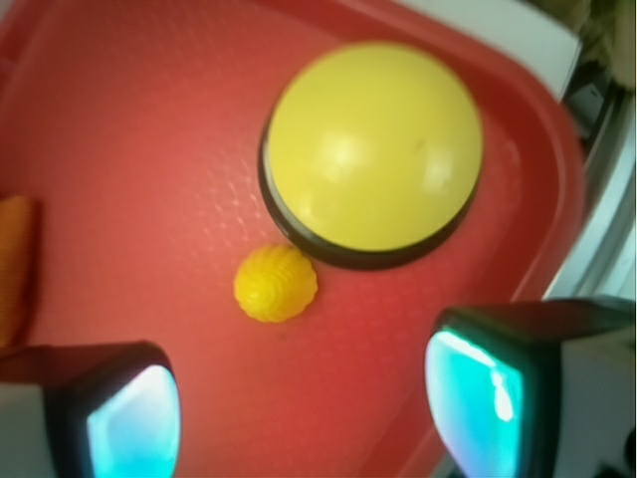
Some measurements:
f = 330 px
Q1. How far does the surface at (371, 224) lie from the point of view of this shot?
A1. Estimated at 10.9 centimetres.

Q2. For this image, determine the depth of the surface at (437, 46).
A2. I'd say 12.8 centimetres.

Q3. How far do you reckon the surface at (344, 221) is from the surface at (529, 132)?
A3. It comes to 9.0 centimetres.

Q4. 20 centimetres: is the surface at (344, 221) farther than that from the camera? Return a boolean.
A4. False

